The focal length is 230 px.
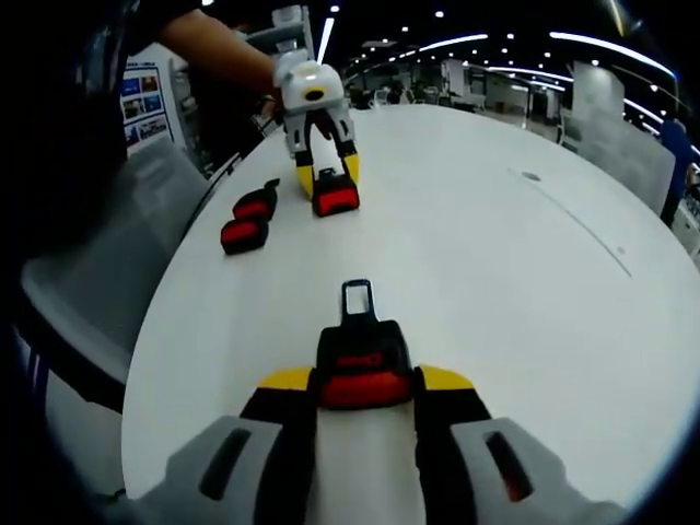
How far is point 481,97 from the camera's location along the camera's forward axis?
3700 mm

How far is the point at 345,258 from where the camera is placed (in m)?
0.204

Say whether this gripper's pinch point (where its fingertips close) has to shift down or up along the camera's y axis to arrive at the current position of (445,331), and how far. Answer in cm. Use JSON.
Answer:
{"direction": "up", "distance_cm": 2.0}

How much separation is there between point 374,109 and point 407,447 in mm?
1457

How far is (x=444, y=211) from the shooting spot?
0.243 m

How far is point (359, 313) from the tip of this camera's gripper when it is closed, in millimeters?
40

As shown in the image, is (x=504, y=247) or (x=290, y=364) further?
(x=504, y=247)

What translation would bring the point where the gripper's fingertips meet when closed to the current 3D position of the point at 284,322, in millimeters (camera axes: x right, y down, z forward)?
(-58, -22, 37)

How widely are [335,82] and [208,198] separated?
346 millimetres

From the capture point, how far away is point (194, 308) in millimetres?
180

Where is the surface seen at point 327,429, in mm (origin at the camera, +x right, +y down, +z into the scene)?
(-17, 89, 105)

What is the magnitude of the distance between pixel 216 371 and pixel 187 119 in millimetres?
2663

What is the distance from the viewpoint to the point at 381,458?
0.090 metres

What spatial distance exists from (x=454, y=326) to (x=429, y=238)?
0.096 m

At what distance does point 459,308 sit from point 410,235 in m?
0.091

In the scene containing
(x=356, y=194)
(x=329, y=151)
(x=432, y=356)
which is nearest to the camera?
(x=432, y=356)

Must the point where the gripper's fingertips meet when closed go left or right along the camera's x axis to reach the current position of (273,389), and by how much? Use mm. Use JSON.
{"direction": "left", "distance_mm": 38}

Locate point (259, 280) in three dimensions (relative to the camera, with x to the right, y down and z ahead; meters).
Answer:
(-0.089, 0.011, 0.197)

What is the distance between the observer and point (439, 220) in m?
0.232

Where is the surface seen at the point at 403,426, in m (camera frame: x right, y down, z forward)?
(0.025, 0.085, 0.102)

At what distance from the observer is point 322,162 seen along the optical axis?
0.425 meters

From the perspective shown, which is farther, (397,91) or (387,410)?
(397,91)

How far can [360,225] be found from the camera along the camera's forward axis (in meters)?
0.239

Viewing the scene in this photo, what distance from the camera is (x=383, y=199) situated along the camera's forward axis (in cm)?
27.6

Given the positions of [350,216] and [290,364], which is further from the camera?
[350,216]

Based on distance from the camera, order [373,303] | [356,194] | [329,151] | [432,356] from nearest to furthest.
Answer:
[432,356]
[373,303]
[356,194]
[329,151]

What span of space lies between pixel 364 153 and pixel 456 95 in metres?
5.551
